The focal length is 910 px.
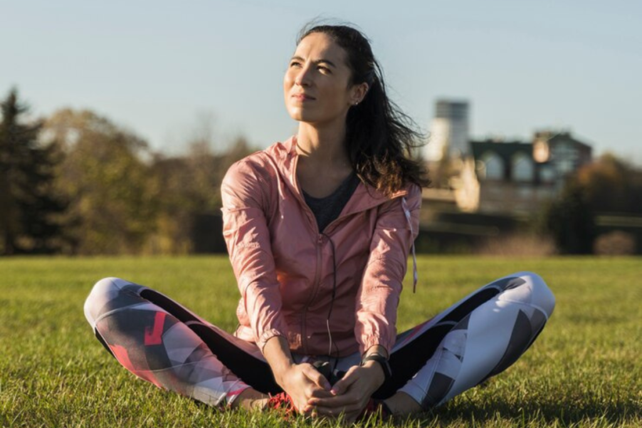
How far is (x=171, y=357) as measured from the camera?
3.49 metres

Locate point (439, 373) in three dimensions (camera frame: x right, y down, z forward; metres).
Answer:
(0.45, 0.61, 3.46)

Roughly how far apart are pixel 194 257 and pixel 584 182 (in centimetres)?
2987

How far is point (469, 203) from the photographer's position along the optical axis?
7212cm

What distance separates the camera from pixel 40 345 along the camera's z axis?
5305 millimetres

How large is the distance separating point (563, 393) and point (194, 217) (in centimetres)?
3693

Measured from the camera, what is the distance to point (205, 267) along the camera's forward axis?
18109 mm

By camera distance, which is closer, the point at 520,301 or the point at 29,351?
the point at 520,301

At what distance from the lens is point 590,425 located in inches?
124

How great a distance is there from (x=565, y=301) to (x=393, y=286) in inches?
344

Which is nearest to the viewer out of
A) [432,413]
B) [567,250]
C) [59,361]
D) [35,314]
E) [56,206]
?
[432,413]

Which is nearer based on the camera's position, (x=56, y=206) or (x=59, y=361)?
(x=59, y=361)

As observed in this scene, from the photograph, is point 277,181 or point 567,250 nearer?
point 277,181

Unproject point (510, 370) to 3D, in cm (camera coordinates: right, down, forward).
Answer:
(102, 85, 491)

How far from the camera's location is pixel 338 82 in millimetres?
3615

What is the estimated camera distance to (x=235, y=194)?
3.57 m

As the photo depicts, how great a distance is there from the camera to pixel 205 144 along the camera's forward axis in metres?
53.5

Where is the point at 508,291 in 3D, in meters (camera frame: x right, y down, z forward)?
(0.74, 0.31, 3.60)

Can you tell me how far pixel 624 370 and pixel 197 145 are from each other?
163ft

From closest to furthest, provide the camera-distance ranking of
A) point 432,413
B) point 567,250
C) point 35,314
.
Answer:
point 432,413
point 35,314
point 567,250

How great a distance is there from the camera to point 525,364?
16.9 feet

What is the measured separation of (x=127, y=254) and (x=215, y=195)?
7655 millimetres

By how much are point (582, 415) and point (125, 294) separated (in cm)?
181
